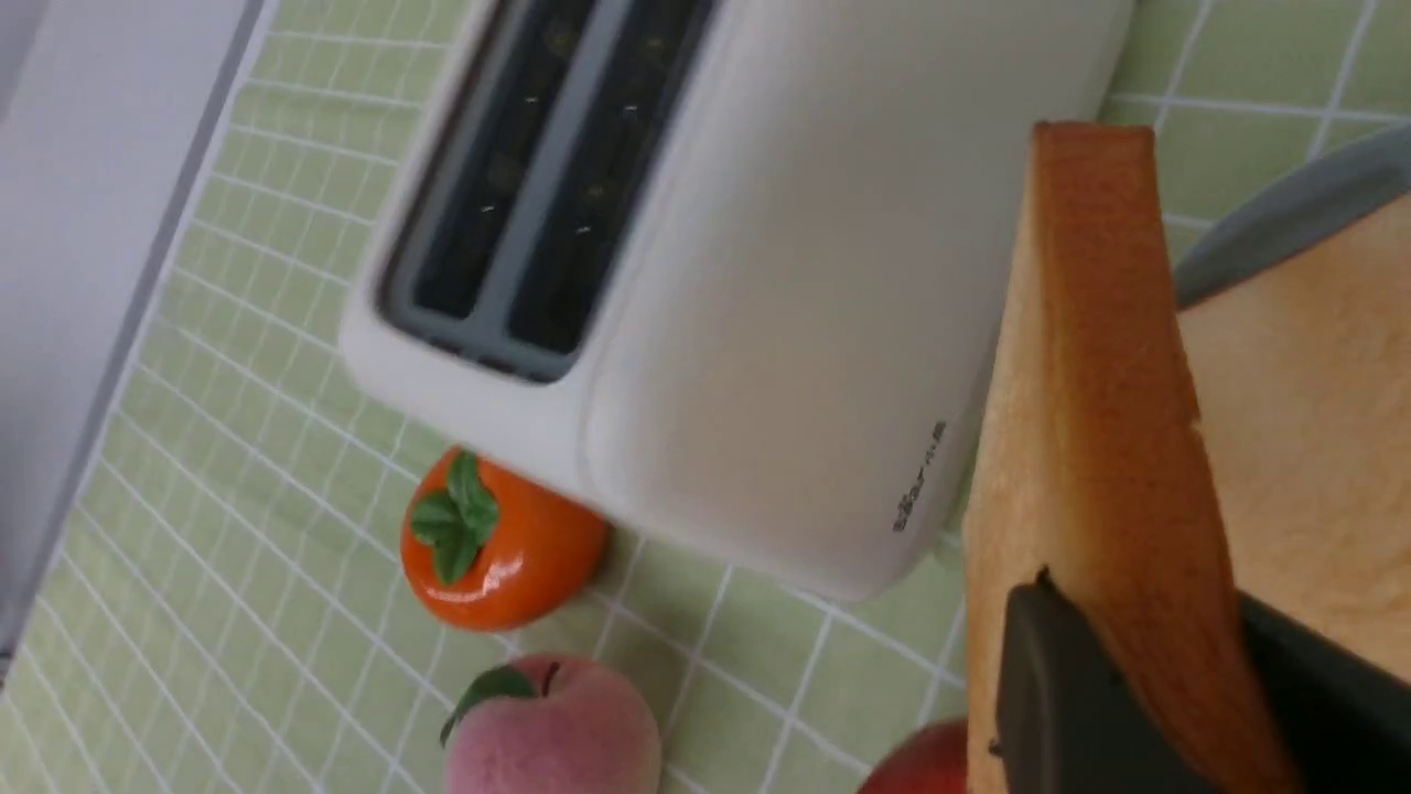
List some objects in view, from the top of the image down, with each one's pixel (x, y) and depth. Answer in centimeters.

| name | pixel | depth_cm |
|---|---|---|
| gray plate | [1322, 197] | 28.4 |
| white toaster | [723, 279] | 21.7 |
| orange persimmon | [485, 547] | 39.1 |
| red apple | [538, 723] | 33.6 |

